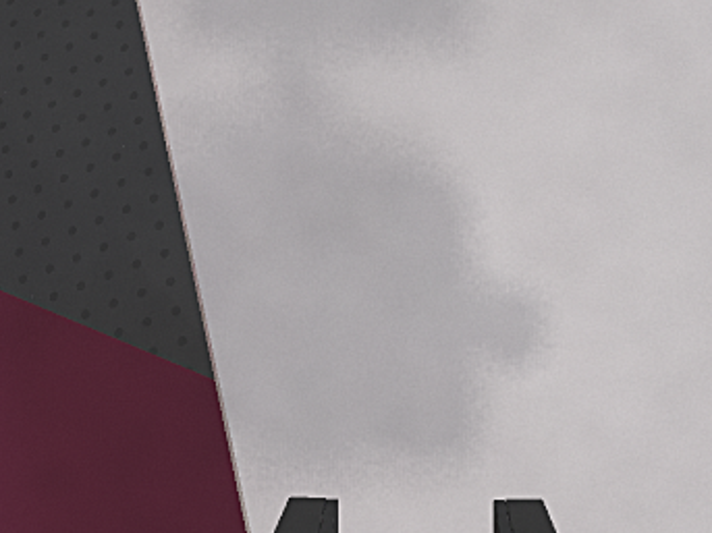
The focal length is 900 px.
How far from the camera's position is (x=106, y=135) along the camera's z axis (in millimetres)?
1455

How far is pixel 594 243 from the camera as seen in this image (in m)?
0.23

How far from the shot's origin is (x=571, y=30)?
9.97 inches

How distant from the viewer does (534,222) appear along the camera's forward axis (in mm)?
239

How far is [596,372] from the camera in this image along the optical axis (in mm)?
221

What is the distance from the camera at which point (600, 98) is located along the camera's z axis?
0.24 metres

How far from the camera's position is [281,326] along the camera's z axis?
25.3 cm

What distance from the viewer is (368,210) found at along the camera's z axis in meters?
0.26

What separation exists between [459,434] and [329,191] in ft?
0.26

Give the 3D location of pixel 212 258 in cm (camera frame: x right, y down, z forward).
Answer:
(-4.2, -0.2, 26.7)

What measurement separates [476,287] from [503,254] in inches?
0.45

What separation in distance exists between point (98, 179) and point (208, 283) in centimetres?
122.9

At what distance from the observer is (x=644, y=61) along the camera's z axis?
0.24m

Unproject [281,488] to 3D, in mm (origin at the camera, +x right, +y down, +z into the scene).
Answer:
(-20, 59, 238)

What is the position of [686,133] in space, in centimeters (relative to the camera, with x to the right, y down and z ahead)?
(8.7, -3.5, 23.3)
